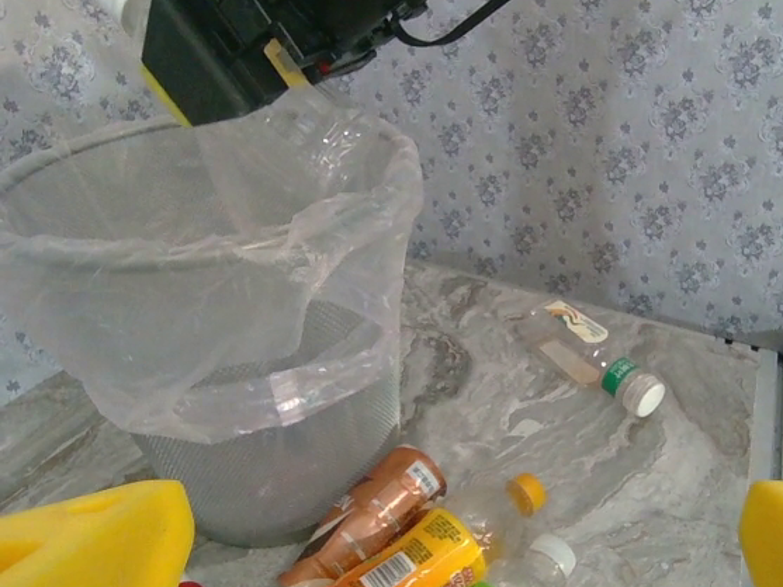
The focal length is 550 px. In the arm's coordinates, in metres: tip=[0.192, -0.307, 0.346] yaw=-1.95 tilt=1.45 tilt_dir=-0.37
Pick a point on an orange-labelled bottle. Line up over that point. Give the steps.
Orange-labelled bottle: pixel (387, 579)
Where the gripper would land: below the picture
Gap right in the picture ≈ -0.054 m
Gap up in the picture ≈ 0.143 m
Picture right, in the arm's axes = (cos(yaw), sin(yaw)) = (cos(-1.95), sin(-1.95)) = (-0.370, -0.929)
Picture up, in the arm's axes = (-sin(yaw), cos(yaw)) = (0.929, -0.370)
Move = gap right · picture right + gap up · picture up = -0.054 · (-0.370, -0.929) + 0.143 · (0.929, -0.370) = (0.153, -0.003) m
New position = tip + move = (0.192, -0.307) + (0.153, -0.003) = (0.345, -0.310) m
Distance to move = √(0.153² + (-0.003)²) = 0.153 m
Lined up to begin with (within 0.02 m)? 0.153 ≥ 0.02, so no
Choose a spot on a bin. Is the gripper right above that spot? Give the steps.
Bin: pixel (212, 291)
Where the gripper would land: below the picture
Gap right in the picture ≈ -0.123 m
Gap up in the picture ≈ 0.167 m
Picture right, in the arm's axes = (cos(yaw), sin(yaw)) = (cos(-1.95), sin(-1.95)) = (-0.370, -0.929)
Picture up, in the arm's axes = (-sin(yaw), cos(yaw)) = (0.929, -0.370)
Move = gap right · picture right + gap up · picture up = -0.123 · (-0.370, -0.929) + 0.167 · (0.929, -0.370) = (0.201, 0.052) m
New position = tip + move = (0.192, -0.307) + (0.201, 0.052) = (0.393, -0.255) m
Distance to move = √(0.201² + 0.052²) = 0.208 m
Lined up (within 0.02 m)? 0.208 ≥ 0.02, so no
